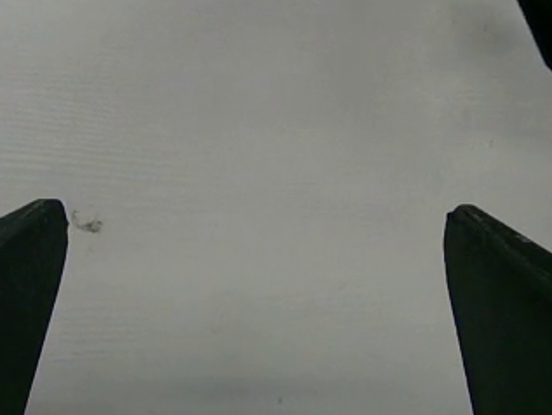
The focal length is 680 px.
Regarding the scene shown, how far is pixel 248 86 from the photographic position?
1.178 ft

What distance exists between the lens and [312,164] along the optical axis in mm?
375

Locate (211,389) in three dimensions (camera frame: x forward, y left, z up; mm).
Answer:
(380, 35, -98)

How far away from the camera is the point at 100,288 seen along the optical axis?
14.01 inches

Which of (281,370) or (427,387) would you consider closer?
(281,370)

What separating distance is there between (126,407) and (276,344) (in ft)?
0.28

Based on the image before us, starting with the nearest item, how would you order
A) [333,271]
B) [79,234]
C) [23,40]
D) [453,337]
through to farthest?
1. [23,40]
2. [79,234]
3. [333,271]
4. [453,337]

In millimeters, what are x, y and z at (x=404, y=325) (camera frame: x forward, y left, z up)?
(405, -75, -68)

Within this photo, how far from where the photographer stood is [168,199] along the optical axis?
0.36 m

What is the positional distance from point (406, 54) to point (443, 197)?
0.282 feet

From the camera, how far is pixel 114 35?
1.106ft

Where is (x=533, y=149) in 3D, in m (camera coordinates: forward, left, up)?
(0.410, -0.156, 0.036)

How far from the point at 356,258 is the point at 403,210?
0.04 m

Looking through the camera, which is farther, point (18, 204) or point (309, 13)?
point (309, 13)

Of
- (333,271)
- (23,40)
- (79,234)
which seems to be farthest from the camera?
(333,271)

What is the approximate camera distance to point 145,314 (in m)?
0.36

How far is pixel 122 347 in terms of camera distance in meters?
0.36

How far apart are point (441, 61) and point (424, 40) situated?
1.6 centimetres

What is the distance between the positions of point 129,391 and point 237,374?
5.8 centimetres

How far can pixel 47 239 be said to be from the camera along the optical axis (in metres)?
0.14

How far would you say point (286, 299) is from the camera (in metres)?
0.38

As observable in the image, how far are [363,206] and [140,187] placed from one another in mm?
124
